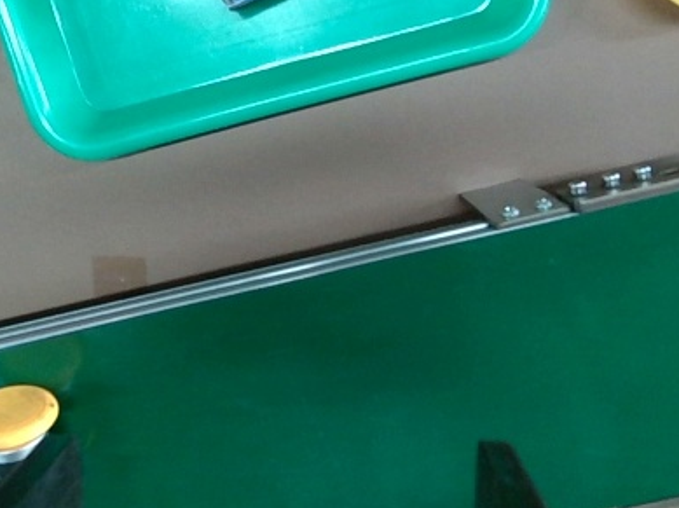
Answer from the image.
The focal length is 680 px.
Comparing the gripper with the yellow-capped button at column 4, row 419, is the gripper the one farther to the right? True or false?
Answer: true
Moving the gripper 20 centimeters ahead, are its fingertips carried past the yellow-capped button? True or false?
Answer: true
